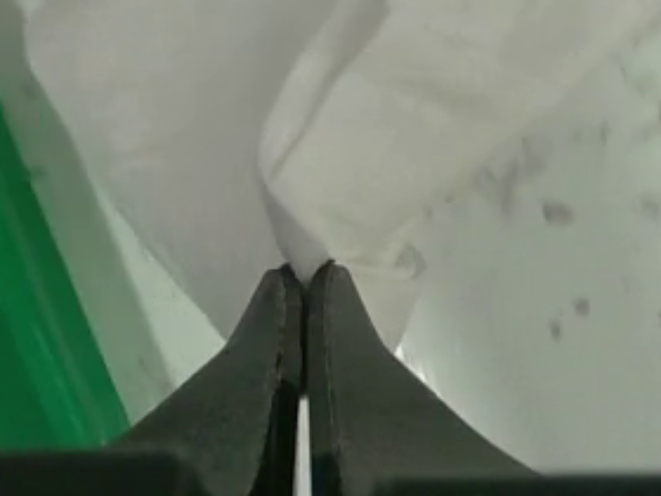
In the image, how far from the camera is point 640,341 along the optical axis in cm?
32.4

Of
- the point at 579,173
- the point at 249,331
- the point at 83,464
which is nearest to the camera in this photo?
the point at 83,464

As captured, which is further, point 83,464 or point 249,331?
point 249,331

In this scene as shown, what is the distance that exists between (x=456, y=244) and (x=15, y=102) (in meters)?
0.169

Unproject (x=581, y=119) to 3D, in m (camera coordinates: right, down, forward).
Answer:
(0.086, -0.044, 0.314)

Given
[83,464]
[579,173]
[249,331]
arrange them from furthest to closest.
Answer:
1. [579,173]
2. [249,331]
3. [83,464]

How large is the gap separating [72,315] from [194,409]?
255 millimetres

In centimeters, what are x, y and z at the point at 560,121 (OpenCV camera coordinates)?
(7.9, -4.3, 31.5)

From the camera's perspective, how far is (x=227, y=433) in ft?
0.276

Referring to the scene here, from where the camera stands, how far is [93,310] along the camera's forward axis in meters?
0.345

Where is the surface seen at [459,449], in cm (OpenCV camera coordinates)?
(1.1, 1.7, 8.1)

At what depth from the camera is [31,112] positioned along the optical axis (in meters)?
0.336

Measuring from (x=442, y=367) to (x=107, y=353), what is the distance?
0.404 feet

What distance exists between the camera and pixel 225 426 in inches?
3.40

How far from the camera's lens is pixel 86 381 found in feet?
1.048

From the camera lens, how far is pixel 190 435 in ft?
0.276

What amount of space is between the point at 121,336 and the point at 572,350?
16.2cm

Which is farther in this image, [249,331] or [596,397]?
[596,397]

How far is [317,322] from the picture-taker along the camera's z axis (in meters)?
0.120

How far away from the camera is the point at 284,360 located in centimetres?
10.5

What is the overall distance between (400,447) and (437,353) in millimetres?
254

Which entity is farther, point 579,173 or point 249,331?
point 579,173

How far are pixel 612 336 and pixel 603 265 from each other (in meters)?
0.025
